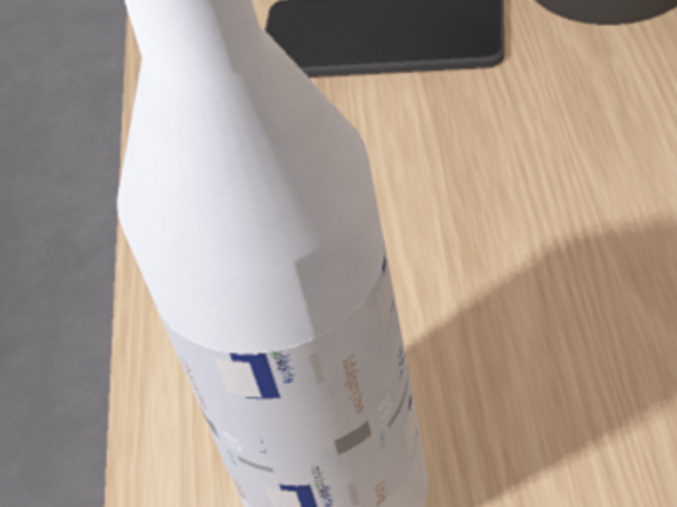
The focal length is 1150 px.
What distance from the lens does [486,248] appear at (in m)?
0.557

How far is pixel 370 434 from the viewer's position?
15.71 inches

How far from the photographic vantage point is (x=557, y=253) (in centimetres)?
54.8

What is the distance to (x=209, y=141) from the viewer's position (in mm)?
304

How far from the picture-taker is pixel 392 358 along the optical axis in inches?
15.38

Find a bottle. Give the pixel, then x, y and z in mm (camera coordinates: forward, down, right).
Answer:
(251, 214), at (313, -11, -23)

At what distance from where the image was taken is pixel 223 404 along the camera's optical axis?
37.8 centimetres

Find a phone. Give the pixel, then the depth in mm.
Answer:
(391, 31), 665 mm

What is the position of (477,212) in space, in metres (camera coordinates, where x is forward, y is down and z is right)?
(0.573, -0.020, 0.070)

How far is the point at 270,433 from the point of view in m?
0.382

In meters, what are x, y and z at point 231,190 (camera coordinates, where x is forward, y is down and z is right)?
(0.310, -0.017, -0.028)

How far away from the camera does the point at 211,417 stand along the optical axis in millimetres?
397
